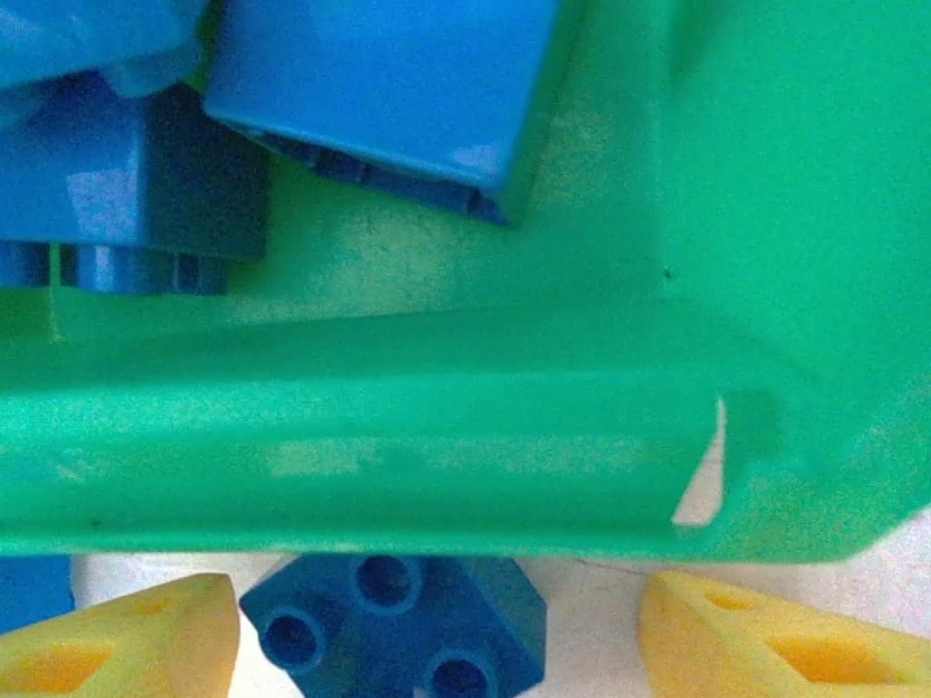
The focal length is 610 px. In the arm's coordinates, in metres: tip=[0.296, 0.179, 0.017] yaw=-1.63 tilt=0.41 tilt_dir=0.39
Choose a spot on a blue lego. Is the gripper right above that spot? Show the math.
Blue lego: pixel (401, 647)
Going straight down, the gripper lands at: (436, 604)
Error right in the image ≈ -0.002 m
Error up in the image ≈ 0.000 m
Image right, in the arm's axes = (cos(yaw), sin(yaw)) = (cos(-1.63), sin(-1.63)) = (-0.059, -0.998)
Image up, in the arm's axes = (-sin(yaw), cos(yaw)) = (0.998, -0.059)
Move = error right * image right + error up * image up = -0.002 * (-0.059, -0.998) + 0.000 * (0.998, -0.059) = (0.000, 0.002) m
Target = tip + move = (0.296, 0.179) + (0.000, 0.002) = (0.296, 0.181) m
Length of the move = sqrt(0.000^2 + 0.002^2) = 0.002 m
Lined up (within 0.02 m)? 0.002 < 0.02, so yes
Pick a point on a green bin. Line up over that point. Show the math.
Green bin: pixel (425, 380)
Going straight down, the gripper lands at: (436, 604)
Error right in the image ≈ 0.007 m
Error up in the image ≈ 0.038 m
Image right, in the arm's axes = (cos(yaw), sin(yaw)) = (cos(-1.63), sin(-1.63)) = (-0.059, -0.998)
Image up, in the arm's axes = (-sin(yaw), cos(yaw)) = (0.998, -0.059)
Move = error right * image right + error up * image up = 0.007 * (-0.059, -0.998) + 0.038 * (0.998, -0.059) = (0.038, -0.009) m
Target = tip + move = (0.296, 0.179) + (0.038, -0.009) = (0.334, 0.170) m
Length of the move = sqrt(0.038^2 + (-0.009)^2) = 0.039 m
Already lined up (within 0.02 m)? 0.039 >= 0.02, so no
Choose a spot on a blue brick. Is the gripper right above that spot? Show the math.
Blue brick: pixel (415, 100)
Going straight down, the gripper lands at: (436, 604)
Error right in the image ≈ 0.004 m
Error up in the image ≈ 0.063 m
Image right, in the arm's axes = (cos(yaw), sin(yaw)) = (cos(-1.63), sin(-1.63)) = (-0.059, -0.998)
Image up, in the arm's axes = (-sin(yaw), cos(yaw)) = (0.998, -0.059)
Move = error right * image right + error up * image up = 0.004 * (-0.059, -0.998) + 0.063 * (0.998, -0.059) = (0.063, -0.008) m
Target = tip + move = (0.296, 0.179) + (0.063, -0.008) = (0.359, 0.171) m
Length of the move = sqrt(0.063^2 + (-0.008)^2) = 0.064 m
Lined up (within 0.02 m)? 0.064 >= 0.02, so no
